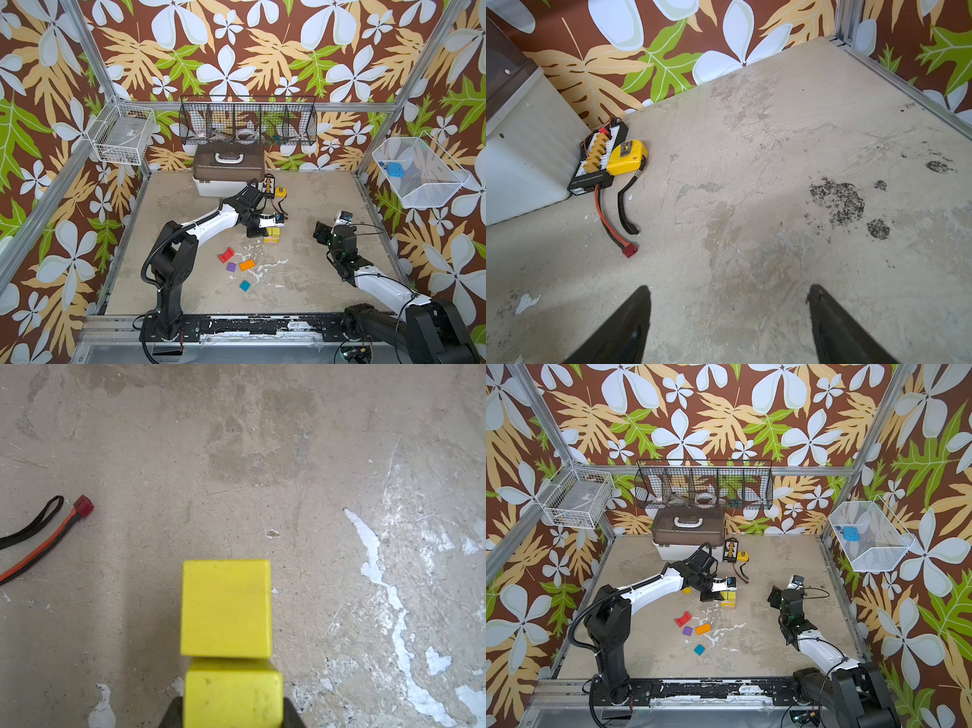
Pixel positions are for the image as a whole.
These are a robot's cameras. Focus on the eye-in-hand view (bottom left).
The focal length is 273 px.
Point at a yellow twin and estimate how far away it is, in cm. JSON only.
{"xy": [225, 609], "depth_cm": 8.9}
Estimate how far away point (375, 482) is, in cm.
19.2
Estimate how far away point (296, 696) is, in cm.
18.1
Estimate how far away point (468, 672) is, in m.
0.171
